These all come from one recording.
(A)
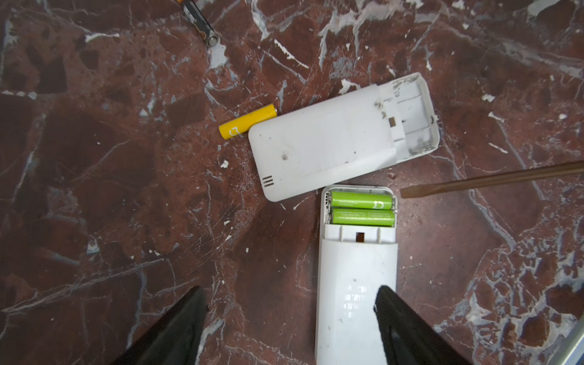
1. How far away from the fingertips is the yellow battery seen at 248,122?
about 11.1 centimeters
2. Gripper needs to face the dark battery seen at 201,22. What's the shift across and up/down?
left 6.2 centimeters and up 11.8 centimeters
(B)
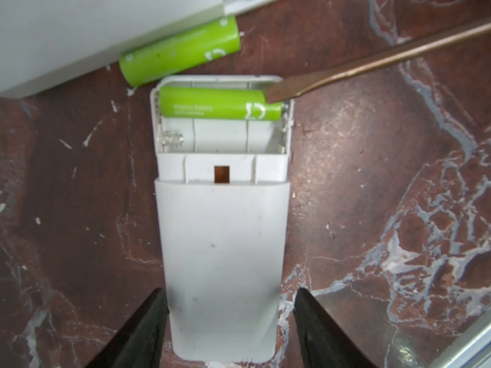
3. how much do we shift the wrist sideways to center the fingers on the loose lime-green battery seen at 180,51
left 1.6 centimeters
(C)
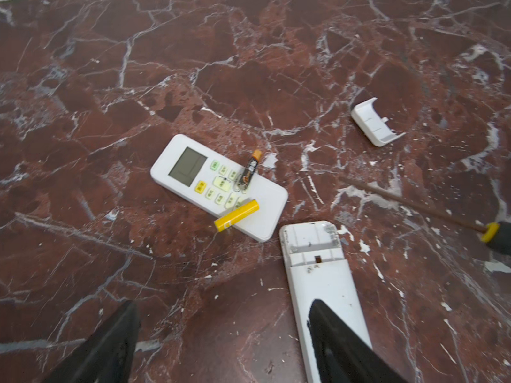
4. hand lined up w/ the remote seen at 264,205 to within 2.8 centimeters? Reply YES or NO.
NO
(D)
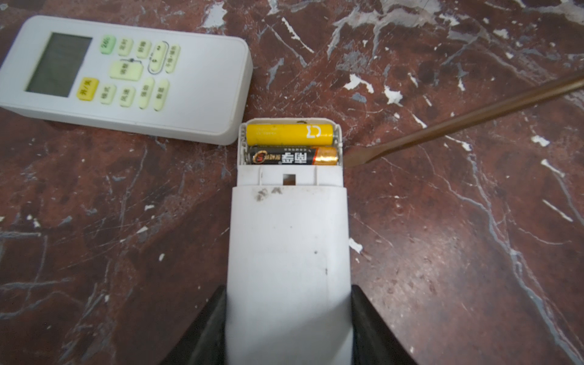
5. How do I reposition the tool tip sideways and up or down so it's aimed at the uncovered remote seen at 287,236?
left 0.0 centimeters and up 2.9 centimeters
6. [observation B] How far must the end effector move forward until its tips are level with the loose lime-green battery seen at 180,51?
about 2.1 centimeters
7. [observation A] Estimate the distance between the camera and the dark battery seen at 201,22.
about 14.6 centimeters
